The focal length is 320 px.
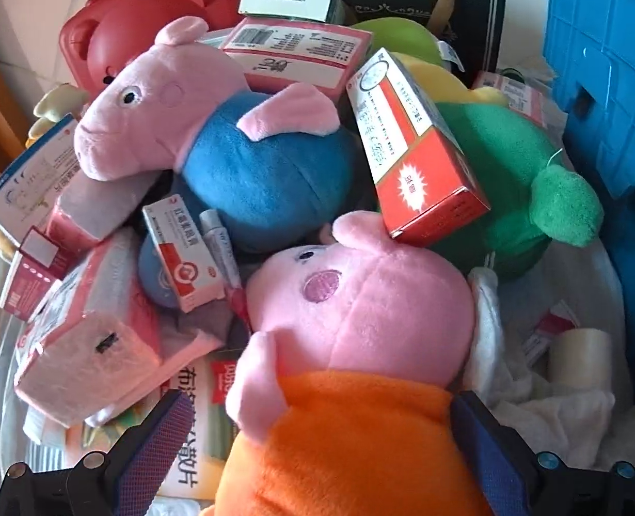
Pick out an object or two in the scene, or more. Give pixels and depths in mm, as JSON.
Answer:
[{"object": "pink pig plush", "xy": [352, 428], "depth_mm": 84}, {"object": "green plush", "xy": [512, 175], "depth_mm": 125}]

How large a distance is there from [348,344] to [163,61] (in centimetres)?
16.8

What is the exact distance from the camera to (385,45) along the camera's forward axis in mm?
215

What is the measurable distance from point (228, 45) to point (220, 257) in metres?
0.172

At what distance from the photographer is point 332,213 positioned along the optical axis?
7.05 inches

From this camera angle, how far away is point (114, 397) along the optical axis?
13.0 centimetres

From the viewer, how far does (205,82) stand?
14.8 centimetres

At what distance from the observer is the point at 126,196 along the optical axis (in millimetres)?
184

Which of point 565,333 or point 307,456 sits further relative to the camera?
point 565,333

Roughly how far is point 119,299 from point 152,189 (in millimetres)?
104

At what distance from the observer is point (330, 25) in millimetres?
197

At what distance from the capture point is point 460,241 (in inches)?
5.21

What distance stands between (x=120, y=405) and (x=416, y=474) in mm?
149

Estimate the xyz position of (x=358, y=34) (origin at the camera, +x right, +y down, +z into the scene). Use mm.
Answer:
(29, -166, 192)

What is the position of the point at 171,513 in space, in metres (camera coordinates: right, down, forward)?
(-0.082, 0.135, 0.120)

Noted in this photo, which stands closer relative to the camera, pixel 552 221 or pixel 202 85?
pixel 552 221

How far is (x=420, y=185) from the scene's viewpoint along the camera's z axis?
0.382 ft

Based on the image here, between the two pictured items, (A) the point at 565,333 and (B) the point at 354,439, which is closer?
(B) the point at 354,439
